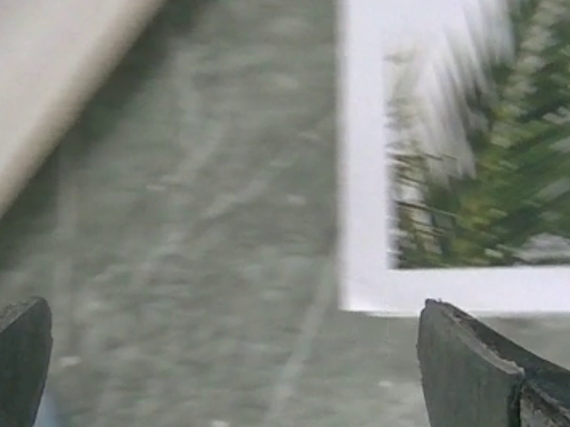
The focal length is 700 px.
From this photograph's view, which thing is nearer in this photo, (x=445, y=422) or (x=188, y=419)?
(x=445, y=422)

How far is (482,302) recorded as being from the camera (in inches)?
11.75

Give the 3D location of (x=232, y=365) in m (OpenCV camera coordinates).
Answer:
(-0.030, 0.084, 0.383)

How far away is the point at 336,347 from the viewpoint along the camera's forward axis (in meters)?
0.361

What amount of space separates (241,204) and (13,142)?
13.3 centimetres

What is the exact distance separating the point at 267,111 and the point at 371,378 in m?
0.158

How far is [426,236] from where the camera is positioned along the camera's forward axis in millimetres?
312

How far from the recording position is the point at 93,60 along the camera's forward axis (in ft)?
1.236

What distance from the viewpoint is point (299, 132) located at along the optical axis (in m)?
0.389

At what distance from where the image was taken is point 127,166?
43.3 cm

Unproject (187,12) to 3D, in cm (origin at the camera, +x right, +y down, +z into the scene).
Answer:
(-6.1, -12.5, 43.3)

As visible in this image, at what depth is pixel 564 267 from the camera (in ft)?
0.943

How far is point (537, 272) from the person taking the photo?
0.291m

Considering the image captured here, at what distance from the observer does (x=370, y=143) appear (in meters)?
0.327

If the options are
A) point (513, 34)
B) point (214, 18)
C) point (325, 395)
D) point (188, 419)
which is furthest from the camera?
point (214, 18)

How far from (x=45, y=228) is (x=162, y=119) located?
10.9cm

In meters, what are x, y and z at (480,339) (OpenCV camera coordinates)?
(0.033, 0.021, 0.118)

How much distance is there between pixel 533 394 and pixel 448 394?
0.035 metres

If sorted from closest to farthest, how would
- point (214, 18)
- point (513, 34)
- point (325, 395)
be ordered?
point (513, 34)
point (325, 395)
point (214, 18)

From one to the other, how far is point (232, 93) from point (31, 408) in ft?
0.973

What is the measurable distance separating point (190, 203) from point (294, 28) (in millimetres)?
117

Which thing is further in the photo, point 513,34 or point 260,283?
point 260,283

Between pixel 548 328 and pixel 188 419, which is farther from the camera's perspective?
pixel 188 419
